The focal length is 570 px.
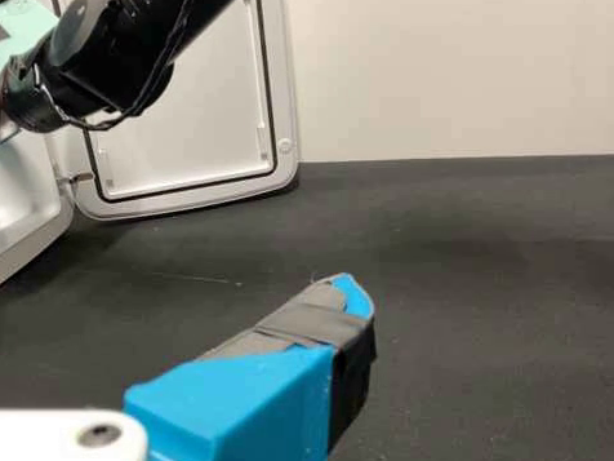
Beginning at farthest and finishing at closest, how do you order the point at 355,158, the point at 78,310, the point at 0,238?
1. the point at 355,158
2. the point at 0,238
3. the point at 78,310

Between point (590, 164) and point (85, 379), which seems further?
point (590, 164)

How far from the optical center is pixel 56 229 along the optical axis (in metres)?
0.62

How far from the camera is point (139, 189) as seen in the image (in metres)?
0.67

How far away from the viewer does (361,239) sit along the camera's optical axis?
0.57m

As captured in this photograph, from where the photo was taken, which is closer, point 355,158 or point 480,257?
point 480,257

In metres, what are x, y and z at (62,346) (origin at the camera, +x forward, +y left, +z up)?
(0.426, 0.185, -0.088)

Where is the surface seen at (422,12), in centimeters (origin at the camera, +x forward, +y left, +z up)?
(74.4, -14.3, 27.3)

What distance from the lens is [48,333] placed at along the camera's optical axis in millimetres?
445

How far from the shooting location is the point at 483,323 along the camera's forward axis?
1.381 feet

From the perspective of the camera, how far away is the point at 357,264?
1.709 feet

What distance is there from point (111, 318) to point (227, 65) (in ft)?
1.09

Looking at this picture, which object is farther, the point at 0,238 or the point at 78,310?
the point at 0,238

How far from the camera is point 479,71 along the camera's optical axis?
0.76m

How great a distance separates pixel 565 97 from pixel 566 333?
1.502 feet

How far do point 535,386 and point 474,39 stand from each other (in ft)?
1.71

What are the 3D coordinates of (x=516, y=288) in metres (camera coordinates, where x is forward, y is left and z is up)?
(0.464, -0.161, -0.045)

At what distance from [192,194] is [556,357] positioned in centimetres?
43.5

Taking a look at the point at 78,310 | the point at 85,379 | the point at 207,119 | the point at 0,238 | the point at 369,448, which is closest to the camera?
the point at 369,448

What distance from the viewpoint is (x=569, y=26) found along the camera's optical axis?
0.73 metres

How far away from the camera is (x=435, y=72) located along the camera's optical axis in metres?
0.77

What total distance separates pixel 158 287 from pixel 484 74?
0.51 m

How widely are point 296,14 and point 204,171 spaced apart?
247mm
